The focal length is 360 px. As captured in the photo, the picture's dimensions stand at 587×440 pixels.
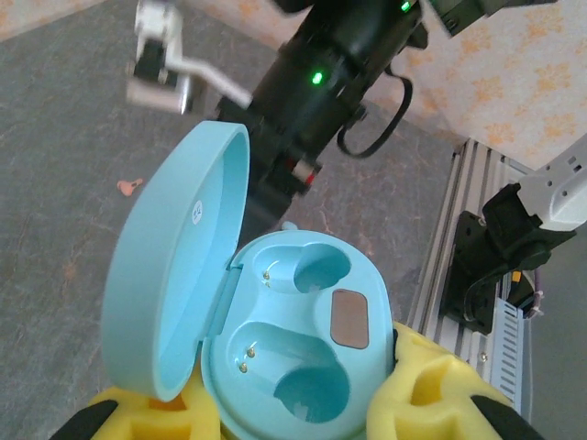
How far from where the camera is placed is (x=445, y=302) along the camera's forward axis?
0.471m

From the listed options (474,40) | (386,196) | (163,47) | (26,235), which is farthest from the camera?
(474,40)

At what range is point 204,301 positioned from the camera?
83 mm

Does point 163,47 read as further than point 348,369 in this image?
Yes

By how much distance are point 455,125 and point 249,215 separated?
2.160 feet

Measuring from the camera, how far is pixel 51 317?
0.346 metres

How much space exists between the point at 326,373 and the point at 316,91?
16.2 cm

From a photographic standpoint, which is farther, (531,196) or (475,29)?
(475,29)

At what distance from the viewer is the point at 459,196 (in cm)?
61.0

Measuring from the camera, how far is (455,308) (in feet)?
1.536

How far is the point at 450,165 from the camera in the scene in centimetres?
65.5

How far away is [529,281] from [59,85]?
0.751 meters

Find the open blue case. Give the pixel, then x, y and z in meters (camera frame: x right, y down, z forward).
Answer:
(293,344), at (0.001, 0.026, 0.077)

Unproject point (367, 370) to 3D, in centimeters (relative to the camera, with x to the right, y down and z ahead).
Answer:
(1.5, 3.0, 7.1)

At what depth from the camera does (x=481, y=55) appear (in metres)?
0.618

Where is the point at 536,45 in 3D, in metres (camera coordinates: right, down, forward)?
(0.398, -0.283, 0.576)

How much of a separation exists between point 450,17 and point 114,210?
0.391 metres

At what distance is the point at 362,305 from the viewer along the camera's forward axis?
0.274ft
